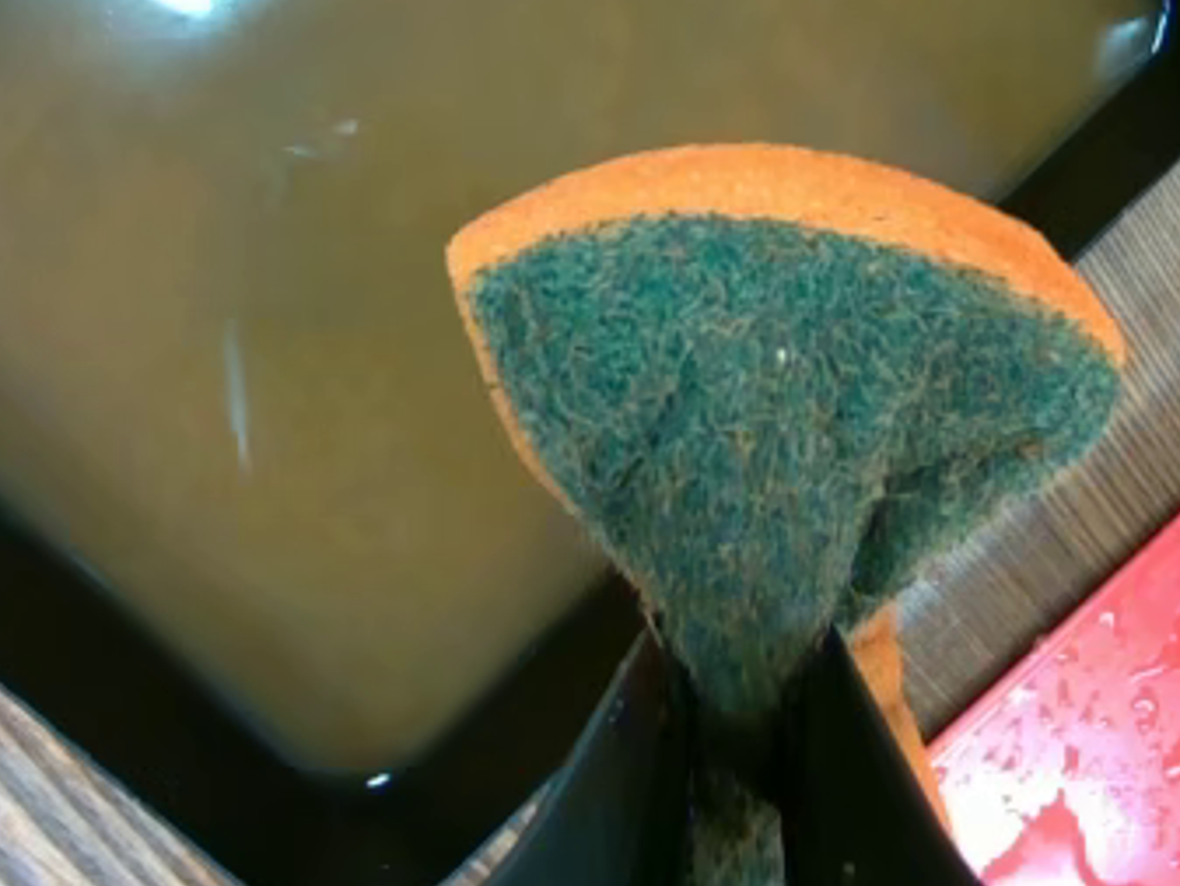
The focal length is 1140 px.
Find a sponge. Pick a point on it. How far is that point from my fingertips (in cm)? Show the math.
Where the fingertips would meet: pixel (733, 682), depth ≈ 9.5 cm
Sponge: pixel (800, 358), depth ≈ 8.1 cm
Forward = object depth - fingertip depth = 8.1 - 9.5 = -1.4 cm
Right of the fingertips ≈ 0.5 cm
Down from the fingertips ≈ -2.8 cm
Total distance = √(forward² + right² + down²) = √((-1.4)² + 0.5² + (-2.8)²) = 3.2 cm
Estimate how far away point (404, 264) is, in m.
0.223
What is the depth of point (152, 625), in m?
0.213
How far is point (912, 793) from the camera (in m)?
0.065
